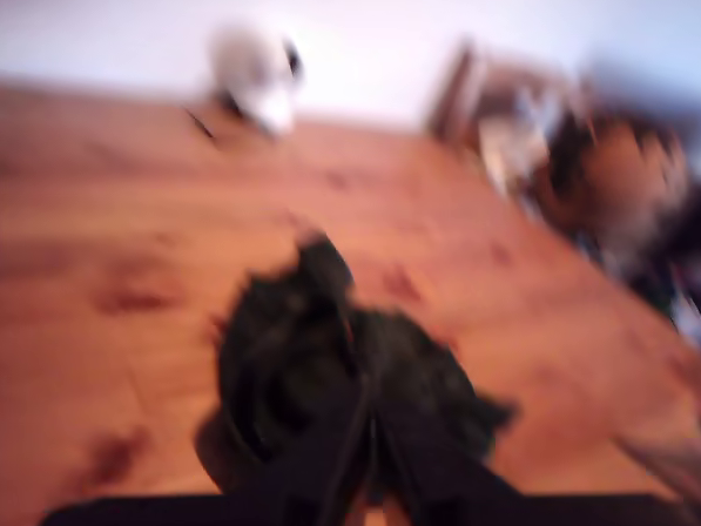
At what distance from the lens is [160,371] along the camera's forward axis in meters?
0.38

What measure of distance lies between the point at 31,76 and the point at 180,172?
0.24m

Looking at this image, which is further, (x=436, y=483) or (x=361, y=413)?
(x=361, y=413)

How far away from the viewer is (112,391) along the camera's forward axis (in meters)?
0.35

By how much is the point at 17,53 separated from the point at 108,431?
548 millimetres

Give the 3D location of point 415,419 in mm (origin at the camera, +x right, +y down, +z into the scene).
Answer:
(13, 31, 103)

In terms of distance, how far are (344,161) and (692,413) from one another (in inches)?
22.03

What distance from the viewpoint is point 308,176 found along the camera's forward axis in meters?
0.74

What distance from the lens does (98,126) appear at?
0.66 meters

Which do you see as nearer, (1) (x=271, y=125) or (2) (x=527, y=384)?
(2) (x=527, y=384)

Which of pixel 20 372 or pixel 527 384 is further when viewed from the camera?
pixel 527 384

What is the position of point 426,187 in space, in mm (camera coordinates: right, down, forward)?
(123, -122, 857)

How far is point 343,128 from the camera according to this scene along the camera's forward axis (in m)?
0.96

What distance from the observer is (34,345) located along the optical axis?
36.0 cm

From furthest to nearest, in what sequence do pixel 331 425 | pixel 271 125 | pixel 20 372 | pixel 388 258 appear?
1. pixel 271 125
2. pixel 388 258
3. pixel 20 372
4. pixel 331 425

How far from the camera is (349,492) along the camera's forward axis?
9.3cm

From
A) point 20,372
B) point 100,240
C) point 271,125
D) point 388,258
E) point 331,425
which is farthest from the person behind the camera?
point 271,125

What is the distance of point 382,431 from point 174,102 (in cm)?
77.2

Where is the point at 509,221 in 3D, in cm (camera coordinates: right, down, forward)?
(25.4, -6.7, 85.2)

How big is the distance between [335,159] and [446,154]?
297mm

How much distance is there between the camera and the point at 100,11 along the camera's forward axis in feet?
2.19

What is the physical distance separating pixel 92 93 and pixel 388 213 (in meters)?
0.42

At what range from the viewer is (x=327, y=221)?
64.9 centimetres
